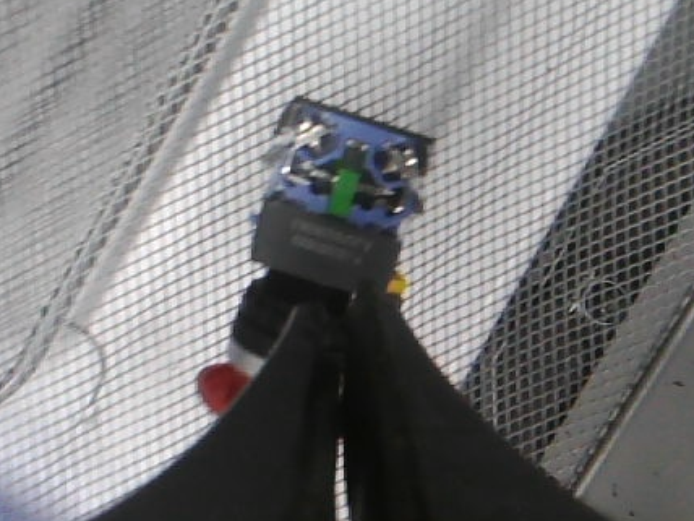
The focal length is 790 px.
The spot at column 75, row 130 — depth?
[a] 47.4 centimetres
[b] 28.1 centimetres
b
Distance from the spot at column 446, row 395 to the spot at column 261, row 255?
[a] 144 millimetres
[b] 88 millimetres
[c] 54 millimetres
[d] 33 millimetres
b
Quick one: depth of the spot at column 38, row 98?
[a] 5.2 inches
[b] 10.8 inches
b
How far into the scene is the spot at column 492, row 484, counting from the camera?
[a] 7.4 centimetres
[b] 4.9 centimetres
a
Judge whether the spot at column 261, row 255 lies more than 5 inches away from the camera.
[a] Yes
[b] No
a
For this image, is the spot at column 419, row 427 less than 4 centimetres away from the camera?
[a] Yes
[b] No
b
